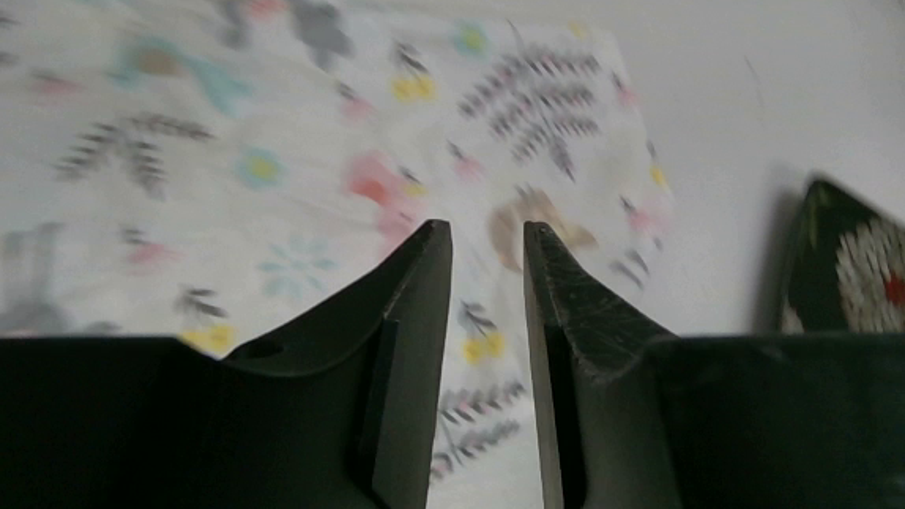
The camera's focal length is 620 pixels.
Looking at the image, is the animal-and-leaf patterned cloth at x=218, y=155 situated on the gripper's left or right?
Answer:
left
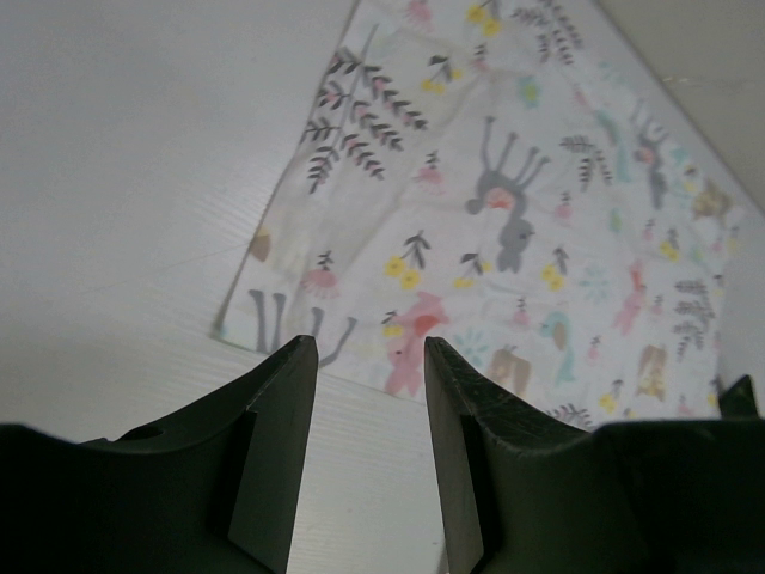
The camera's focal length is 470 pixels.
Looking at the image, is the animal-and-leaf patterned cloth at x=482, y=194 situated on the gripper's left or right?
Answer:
right
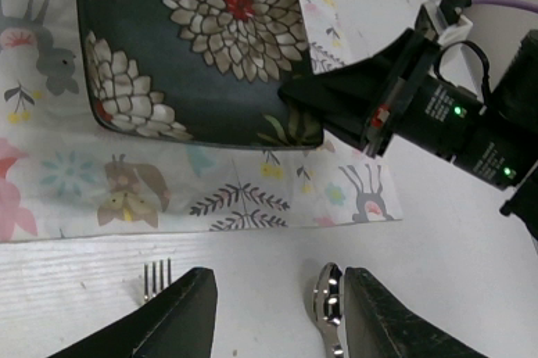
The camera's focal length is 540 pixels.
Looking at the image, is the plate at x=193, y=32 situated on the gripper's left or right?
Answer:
left
